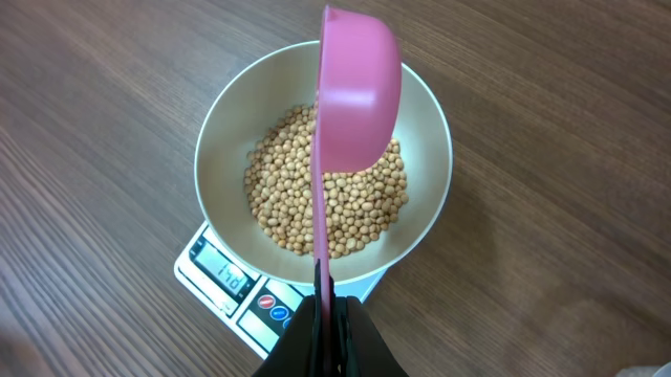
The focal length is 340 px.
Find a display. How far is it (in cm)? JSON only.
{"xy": [211, 258], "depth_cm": 29.9}
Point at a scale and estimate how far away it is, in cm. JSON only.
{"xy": [253, 302], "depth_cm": 28.4}
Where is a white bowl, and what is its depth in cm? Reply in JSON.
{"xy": [271, 87], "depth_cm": 26.1}
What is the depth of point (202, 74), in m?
0.37
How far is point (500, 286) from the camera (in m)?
0.28
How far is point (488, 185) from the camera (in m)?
0.30
